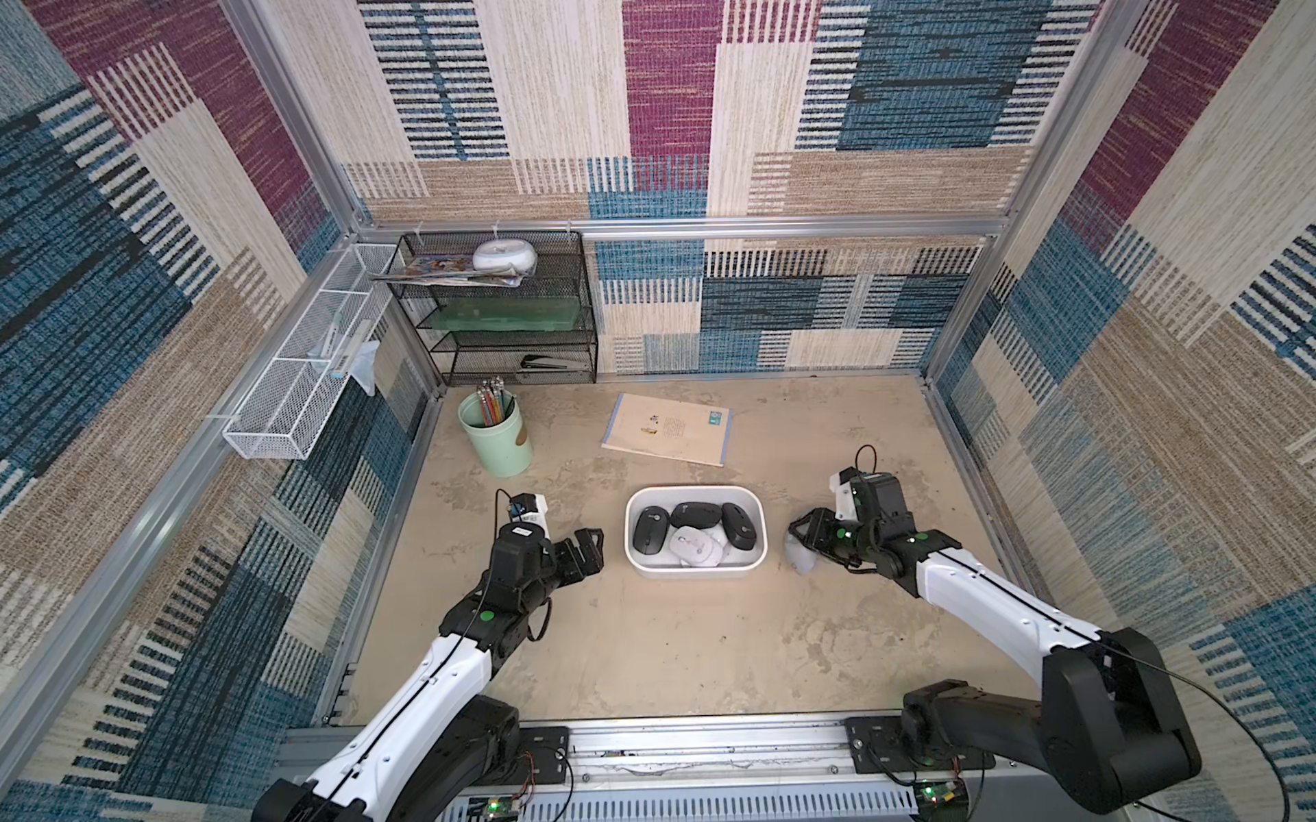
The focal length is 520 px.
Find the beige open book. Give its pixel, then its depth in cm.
(640, 425), 112.9 cm
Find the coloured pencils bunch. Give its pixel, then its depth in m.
(495, 403), 0.975 m
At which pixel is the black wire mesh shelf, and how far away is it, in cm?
(540, 329), 94.9 cm
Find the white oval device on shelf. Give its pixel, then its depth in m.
(519, 255), 0.896 m
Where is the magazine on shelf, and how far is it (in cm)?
(448, 270), 93.4 cm
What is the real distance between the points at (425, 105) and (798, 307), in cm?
77.6
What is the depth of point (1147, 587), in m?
0.718
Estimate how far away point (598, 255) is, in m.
1.024
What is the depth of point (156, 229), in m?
0.586
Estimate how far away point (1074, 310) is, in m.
0.833
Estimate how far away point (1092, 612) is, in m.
0.819
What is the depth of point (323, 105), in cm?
80.1
